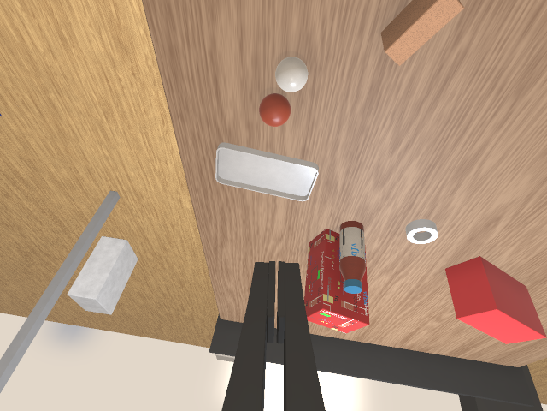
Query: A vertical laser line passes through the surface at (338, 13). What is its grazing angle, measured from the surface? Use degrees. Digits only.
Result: 90
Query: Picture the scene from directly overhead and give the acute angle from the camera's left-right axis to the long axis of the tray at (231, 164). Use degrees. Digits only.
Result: 10
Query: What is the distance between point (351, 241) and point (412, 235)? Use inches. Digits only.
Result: 5
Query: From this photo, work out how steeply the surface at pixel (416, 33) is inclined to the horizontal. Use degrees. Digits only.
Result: 0
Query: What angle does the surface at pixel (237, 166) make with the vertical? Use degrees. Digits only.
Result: 90
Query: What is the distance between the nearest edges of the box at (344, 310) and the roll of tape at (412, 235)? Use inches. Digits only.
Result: 4
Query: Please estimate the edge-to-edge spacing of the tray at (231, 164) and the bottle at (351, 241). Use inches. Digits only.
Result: 4
